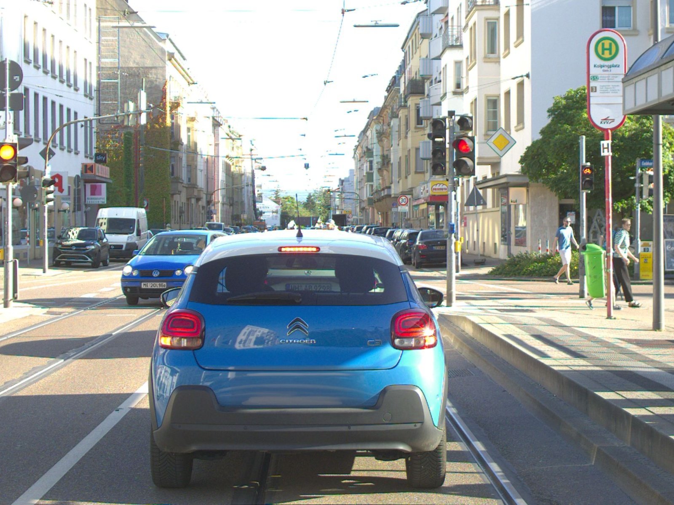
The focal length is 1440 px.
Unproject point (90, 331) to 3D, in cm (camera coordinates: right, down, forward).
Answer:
(-354, 113, 2075)

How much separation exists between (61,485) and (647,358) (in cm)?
671

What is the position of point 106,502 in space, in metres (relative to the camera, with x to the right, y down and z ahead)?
(-1.26, 1.36, 7.94)

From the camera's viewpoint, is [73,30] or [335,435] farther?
[73,30]

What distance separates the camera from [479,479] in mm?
8885

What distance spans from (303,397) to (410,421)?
593mm

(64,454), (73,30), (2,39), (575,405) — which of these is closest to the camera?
(64,454)

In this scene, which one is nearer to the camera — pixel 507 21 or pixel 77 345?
pixel 77 345

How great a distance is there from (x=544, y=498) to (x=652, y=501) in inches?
28.1

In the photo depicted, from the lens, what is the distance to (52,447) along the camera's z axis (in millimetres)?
9898

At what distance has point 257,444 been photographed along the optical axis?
7770 millimetres

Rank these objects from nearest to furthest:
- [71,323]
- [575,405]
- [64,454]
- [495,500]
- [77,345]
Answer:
[495,500], [64,454], [575,405], [77,345], [71,323]

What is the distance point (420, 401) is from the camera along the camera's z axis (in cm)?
773

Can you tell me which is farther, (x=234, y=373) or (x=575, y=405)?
(x=575, y=405)

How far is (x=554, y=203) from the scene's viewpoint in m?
52.4

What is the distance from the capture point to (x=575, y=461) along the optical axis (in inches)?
367

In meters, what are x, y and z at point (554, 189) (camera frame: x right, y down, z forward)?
(7.89, -2.29, 52.41)

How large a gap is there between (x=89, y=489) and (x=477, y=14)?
69.0 meters

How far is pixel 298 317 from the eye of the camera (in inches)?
308

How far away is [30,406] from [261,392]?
5235mm

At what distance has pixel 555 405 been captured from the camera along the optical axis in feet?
37.1

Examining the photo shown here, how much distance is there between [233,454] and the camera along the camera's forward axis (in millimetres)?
7653

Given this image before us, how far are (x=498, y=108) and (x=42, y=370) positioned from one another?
47200 mm
